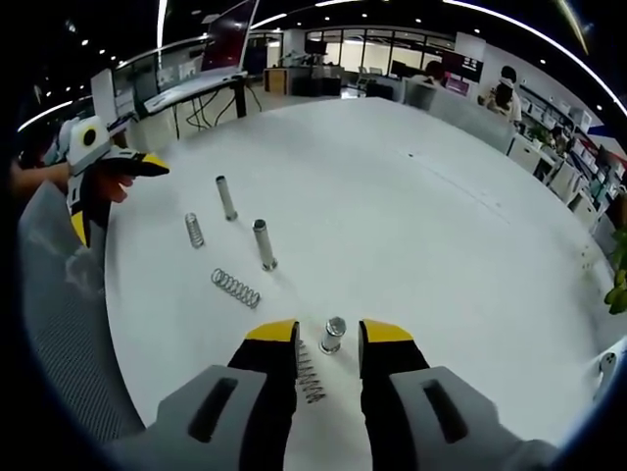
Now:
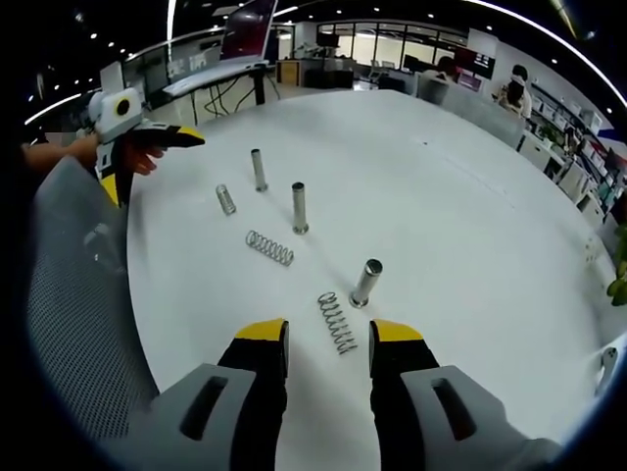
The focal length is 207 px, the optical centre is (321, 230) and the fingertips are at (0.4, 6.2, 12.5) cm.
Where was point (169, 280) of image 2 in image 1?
[141, 316]
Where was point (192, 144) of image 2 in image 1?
[157, 173]
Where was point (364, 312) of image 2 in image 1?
[336, 358]
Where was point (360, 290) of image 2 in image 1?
[328, 340]
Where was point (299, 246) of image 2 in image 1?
[267, 284]
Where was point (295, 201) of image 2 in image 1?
[258, 240]
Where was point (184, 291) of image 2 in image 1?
[155, 329]
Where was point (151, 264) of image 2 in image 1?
[123, 298]
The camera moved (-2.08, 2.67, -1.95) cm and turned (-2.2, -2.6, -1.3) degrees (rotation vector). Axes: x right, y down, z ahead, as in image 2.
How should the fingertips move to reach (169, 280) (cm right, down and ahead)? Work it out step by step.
Same point in image 1: (141, 316)
Lens distortion: too large to triangulate
Depth by eye ≈ 17.1 cm
Right of the camera ≈ -15.9 cm
Down from the camera ≈ 5.2 cm
From the fingertips = (right, down, depth) − fingertips = (-15.9, 5.2, 17.1) − (0.4, 6.2, 12.5) = (-16.3, -1.0, 4.6) cm
Is that point where the fingertips would close? no
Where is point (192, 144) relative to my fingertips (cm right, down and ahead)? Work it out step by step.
Same point in image 1: (157, 173)
Lens distortion: too large to triangulate
Depth by eye ≈ 21.9 cm
Right of the camera ≈ -17.1 cm
Down from the camera ≈ -11.3 cm
From the fingertips = (right, down, depth) − fingertips = (-17.1, -11.3, 21.9) − (0.4, 6.2, 12.5) = (-17.5, -17.5, 9.4) cm
Is that point where the fingertips would close? no
